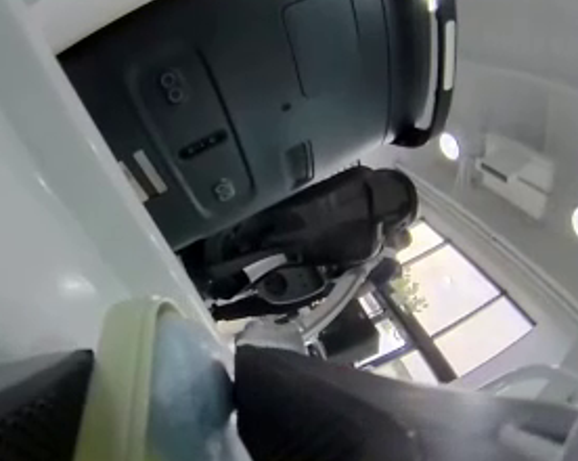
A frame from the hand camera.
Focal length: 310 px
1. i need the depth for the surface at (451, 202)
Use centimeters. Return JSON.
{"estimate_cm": 658.2}
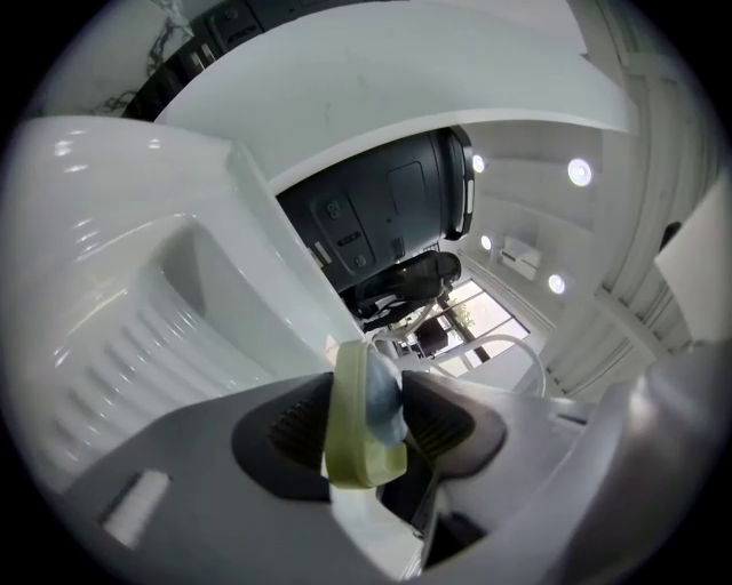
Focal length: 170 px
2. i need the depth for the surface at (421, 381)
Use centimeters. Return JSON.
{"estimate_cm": 8.1}
